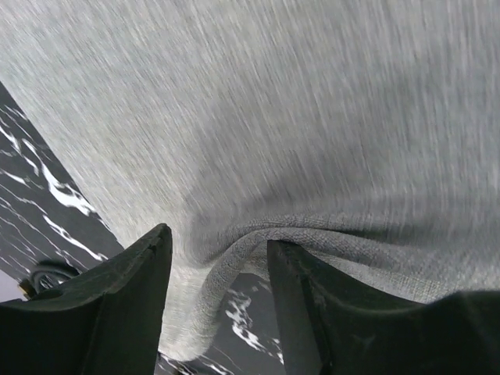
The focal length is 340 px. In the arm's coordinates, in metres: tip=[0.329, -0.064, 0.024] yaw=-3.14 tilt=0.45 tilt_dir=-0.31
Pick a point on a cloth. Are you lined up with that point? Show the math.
Cloth: at (336, 125)
Where the gripper would land: (224, 221)
Gap right in the picture ~ 0.036 m
Gap up in the picture ~ 0.058 m
Picture right, in the arm's axes = (cos(yaw), sin(yaw)) = (cos(-3.14), sin(-3.14)) = (-1.000, -0.002)
Picture up, in the arm's axes = (-sin(yaw), cos(yaw)) = (0.002, -1.000)
Move = gap right * picture right + gap up * picture up = 0.036 * (-1.000, -0.002) + 0.058 * (0.002, -1.000) = (-0.036, -0.058) m
Goal = tip + move = (0.329, -0.064) + (-0.036, -0.058) = (0.293, -0.122) m
Length of the move = sqrt((-0.036)**2 + (-0.058)**2) = 0.068 m
Lined up (within 0.02 m)? 0.068 >= 0.02, so no
